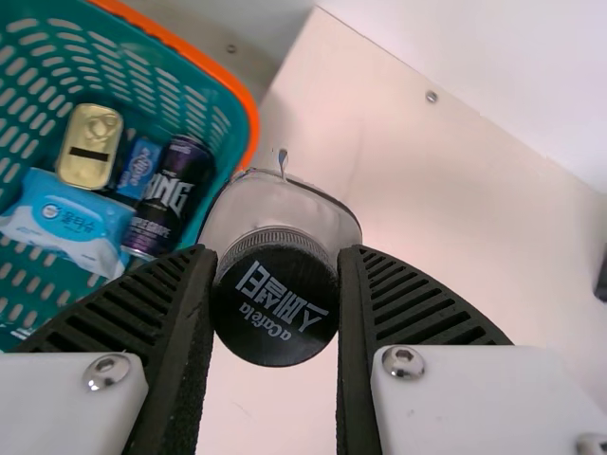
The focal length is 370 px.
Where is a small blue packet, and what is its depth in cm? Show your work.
Pixel: (79, 225)
Endpoints: (18, 200), (119, 242)
Apparent size = √((119 − 18)² + (242 − 200)²) = 109 px
Real size ≈ 11.9 cm
Depth = focal length × real size ÷ apparent size = 370 × 11.9 ÷ 109 = 40.4 cm
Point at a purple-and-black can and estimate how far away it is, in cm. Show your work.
Pixel: (186, 168)
Endpoints: (143, 258), (198, 140)
Apparent size = √((198 − 143)² + (258 − 140)²) = 130 px
Real size ≈ 15.6 cm
Depth = focal length × real size ÷ apparent size = 370 × 15.6 ÷ 130 = 44.4 cm
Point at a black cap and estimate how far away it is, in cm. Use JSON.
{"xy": [275, 302], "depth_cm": 11.0}
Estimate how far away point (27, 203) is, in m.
0.415
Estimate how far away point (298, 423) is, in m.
0.373
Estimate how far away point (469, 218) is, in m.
0.443
